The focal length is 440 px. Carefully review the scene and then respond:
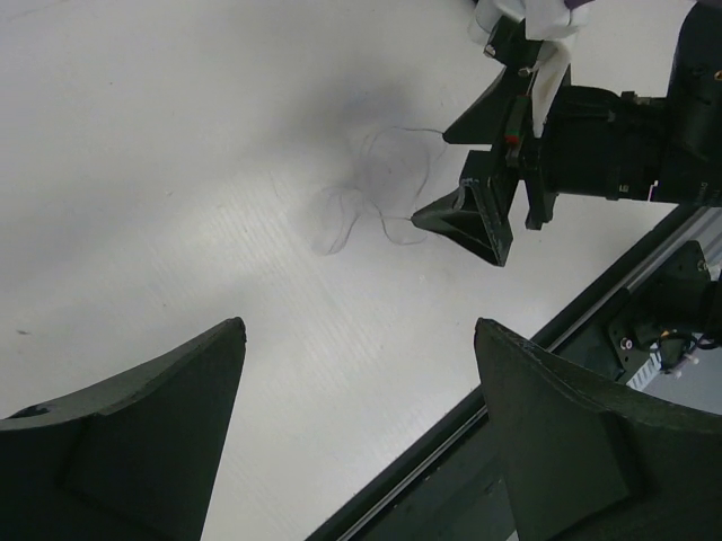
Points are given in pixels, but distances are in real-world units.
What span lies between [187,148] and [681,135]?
305 millimetres

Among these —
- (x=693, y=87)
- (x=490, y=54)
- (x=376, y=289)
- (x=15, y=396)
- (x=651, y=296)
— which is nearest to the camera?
(x=693, y=87)

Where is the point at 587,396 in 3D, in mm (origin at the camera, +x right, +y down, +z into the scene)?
(41, 22, 82)

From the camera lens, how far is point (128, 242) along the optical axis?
0.315m

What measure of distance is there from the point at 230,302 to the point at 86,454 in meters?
0.288

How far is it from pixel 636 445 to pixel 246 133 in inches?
13.36

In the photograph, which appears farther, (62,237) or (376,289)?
(376,289)

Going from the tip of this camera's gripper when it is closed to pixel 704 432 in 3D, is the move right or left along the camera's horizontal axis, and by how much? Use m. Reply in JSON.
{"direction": "right", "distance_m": 0.040}

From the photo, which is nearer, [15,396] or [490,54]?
[490,54]

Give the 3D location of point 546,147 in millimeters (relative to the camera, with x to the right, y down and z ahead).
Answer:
(101, -72, 244)

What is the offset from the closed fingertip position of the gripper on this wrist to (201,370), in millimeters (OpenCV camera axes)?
(-39, 6, -40)

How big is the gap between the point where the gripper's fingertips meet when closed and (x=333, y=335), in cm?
23.7

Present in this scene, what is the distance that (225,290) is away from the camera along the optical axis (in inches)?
13.54

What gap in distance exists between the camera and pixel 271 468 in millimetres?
367

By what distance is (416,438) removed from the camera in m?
0.426

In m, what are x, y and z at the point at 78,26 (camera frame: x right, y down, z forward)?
(-0.193, -0.169, 0.295)

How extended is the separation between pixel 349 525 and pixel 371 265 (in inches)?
9.41

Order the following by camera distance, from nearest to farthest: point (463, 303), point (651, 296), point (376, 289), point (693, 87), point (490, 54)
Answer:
1. point (693, 87)
2. point (490, 54)
3. point (376, 289)
4. point (463, 303)
5. point (651, 296)

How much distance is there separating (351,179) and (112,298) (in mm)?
207

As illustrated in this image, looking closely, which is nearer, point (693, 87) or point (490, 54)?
point (693, 87)

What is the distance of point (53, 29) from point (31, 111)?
56 millimetres

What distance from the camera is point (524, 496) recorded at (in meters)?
0.106

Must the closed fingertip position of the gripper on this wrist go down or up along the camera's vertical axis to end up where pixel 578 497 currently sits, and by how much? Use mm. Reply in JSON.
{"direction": "down", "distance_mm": 23}

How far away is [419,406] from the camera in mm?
424

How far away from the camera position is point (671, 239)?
56.2cm

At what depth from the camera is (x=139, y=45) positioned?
310 millimetres

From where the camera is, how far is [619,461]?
6.6 cm
